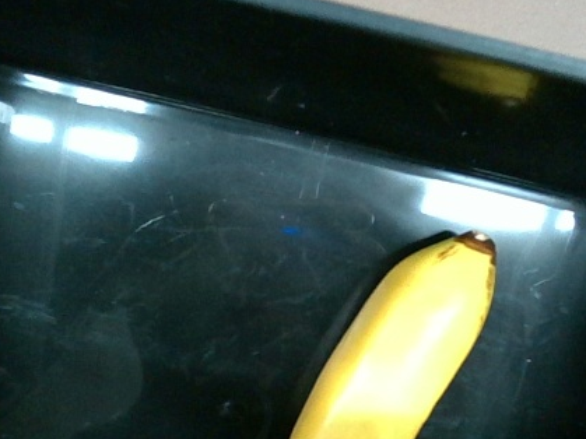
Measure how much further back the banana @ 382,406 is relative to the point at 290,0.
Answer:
Just about 57 mm.
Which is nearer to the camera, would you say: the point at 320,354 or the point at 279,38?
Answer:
The point at 279,38, it seems.
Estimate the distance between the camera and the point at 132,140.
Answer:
That's 203 mm.
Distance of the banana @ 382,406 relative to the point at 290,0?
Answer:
That's roughly 117 mm.
